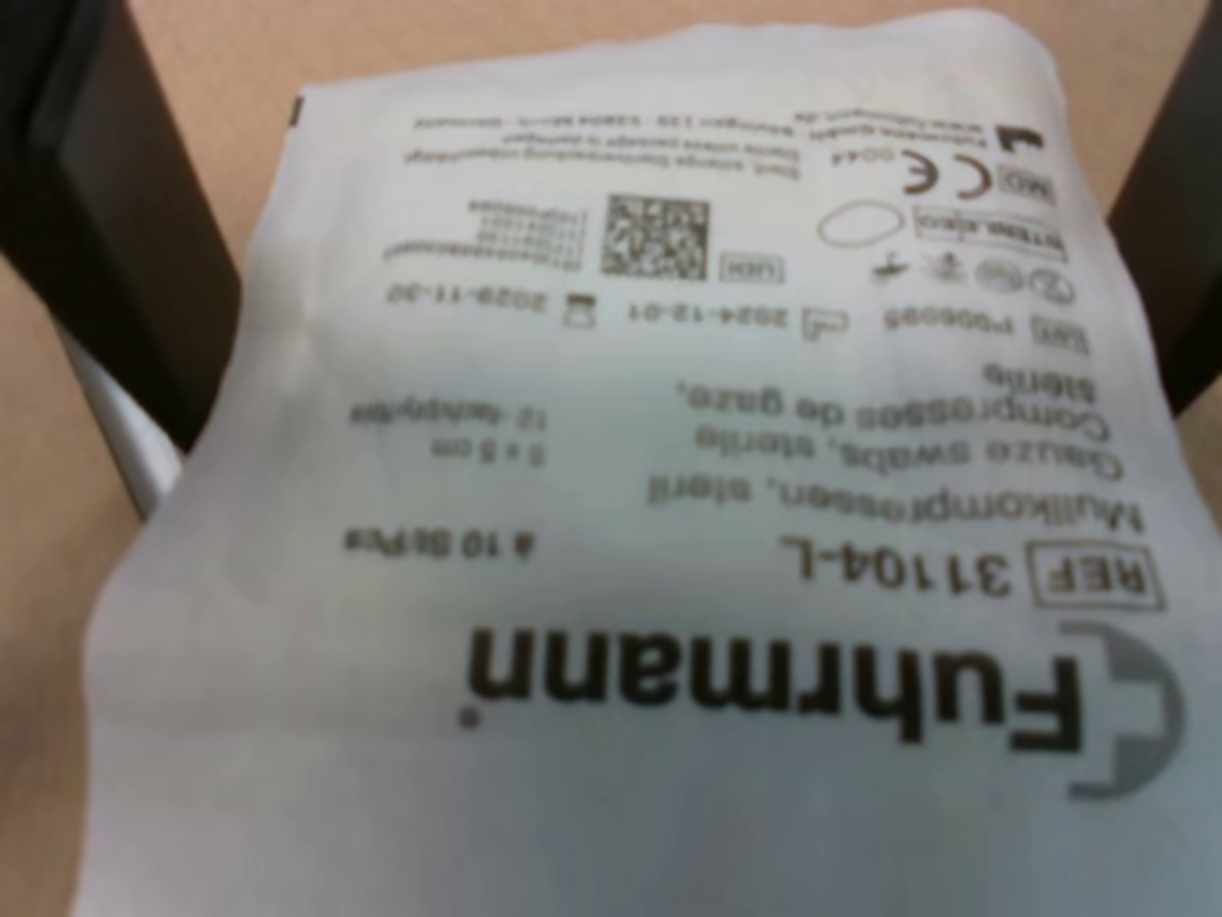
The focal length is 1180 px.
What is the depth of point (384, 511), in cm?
7.6
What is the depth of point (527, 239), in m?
0.091
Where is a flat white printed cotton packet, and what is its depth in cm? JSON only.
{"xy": [648, 533], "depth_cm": 7.4}
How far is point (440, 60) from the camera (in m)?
0.168
